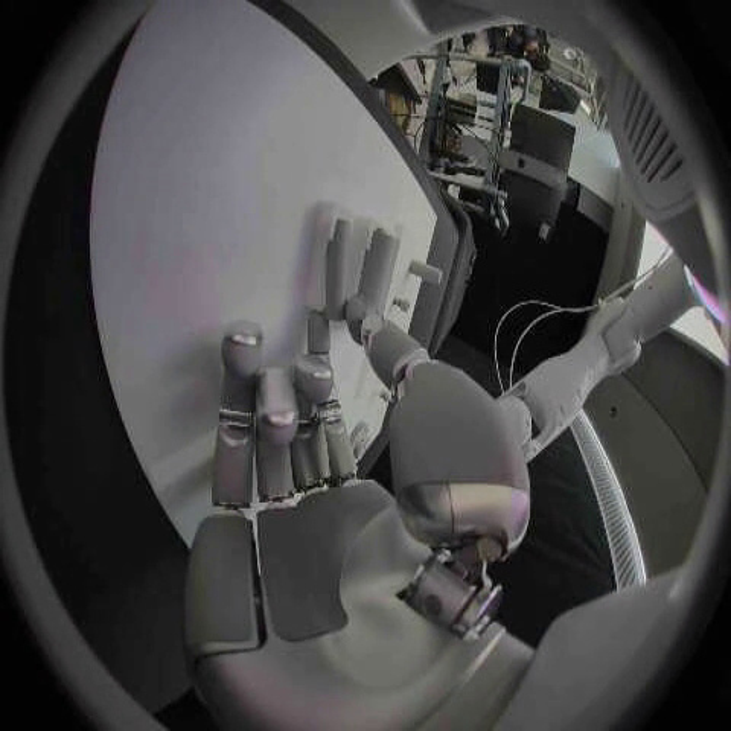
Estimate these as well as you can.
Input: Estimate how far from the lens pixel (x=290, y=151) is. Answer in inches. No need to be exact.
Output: Estimated at 3 inches.
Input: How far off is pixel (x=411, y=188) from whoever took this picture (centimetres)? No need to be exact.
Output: About 20 centimetres.
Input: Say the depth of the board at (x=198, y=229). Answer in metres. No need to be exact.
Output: It's 0.06 metres away.
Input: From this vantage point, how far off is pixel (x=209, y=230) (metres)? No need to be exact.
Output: Its depth is about 0.07 metres.
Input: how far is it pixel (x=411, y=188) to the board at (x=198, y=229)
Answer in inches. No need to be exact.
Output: Best guess: 9 inches.
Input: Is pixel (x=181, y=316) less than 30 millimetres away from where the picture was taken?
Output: no
